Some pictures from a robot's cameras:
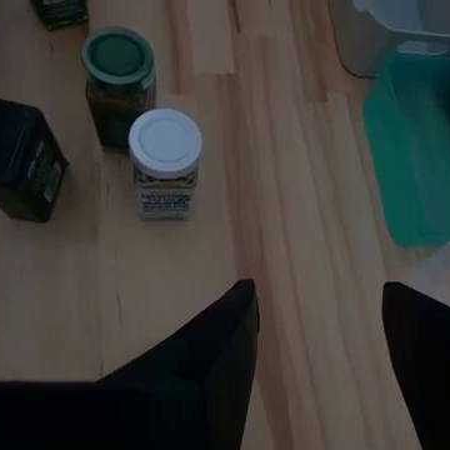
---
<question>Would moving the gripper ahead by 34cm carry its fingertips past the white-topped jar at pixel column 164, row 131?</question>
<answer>Yes</answer>
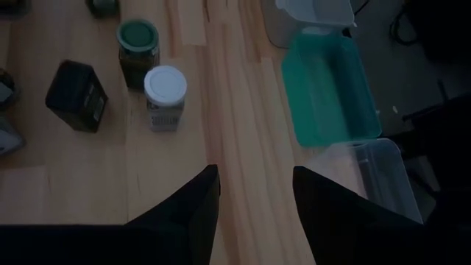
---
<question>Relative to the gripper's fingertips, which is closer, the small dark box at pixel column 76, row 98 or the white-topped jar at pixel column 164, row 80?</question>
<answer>The white-topped jar</answer>
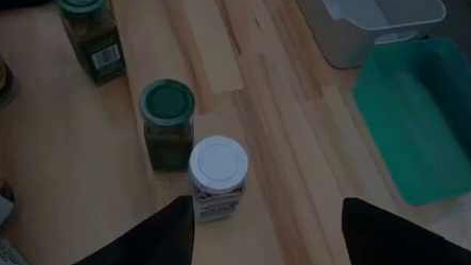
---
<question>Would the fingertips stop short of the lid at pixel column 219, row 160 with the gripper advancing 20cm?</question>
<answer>No</answer>
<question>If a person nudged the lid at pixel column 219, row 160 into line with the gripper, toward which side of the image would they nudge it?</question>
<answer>Right</answer>
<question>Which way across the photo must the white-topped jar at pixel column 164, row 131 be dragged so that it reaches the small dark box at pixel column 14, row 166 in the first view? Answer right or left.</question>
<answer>Left</answer>
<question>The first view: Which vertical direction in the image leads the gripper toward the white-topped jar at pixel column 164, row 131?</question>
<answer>Up</answer>
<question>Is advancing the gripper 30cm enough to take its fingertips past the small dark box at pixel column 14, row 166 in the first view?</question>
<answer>Yes</answer>
